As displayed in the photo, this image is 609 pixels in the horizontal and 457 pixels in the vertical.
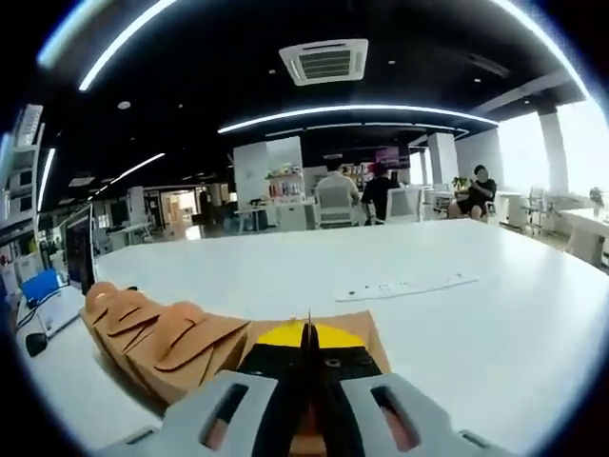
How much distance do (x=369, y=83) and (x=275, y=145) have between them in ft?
7.587

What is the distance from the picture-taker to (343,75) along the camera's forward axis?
78.84 inches

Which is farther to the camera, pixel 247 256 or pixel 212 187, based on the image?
pixel 212 187

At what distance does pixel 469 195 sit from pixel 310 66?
2.948 meters

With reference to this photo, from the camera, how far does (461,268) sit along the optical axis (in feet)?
1.153

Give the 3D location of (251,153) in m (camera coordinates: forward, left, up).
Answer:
(4.945, 1.540, 2.040)

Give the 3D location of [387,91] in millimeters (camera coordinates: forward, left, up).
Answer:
(2664, -1355, 2385)

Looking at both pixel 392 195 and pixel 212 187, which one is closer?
pixel 392 195

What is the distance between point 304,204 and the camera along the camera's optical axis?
124.58 inches

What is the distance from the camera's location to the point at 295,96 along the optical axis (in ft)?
9.302

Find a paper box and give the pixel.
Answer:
[361, 325]

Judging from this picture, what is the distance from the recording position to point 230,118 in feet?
10.664

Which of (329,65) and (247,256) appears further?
(329,65)

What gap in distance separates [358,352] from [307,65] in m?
2.579

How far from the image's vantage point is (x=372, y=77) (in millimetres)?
2260

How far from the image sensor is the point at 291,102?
119.41 inches

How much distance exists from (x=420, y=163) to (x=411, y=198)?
3804 mm

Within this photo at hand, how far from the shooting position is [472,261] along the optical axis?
366 millimetres
